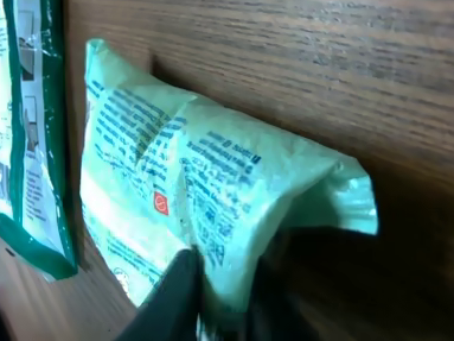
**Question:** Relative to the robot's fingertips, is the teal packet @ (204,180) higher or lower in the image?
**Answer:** Higher.

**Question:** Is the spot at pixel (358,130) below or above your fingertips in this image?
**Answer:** Above.

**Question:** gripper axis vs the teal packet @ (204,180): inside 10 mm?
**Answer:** Nope.

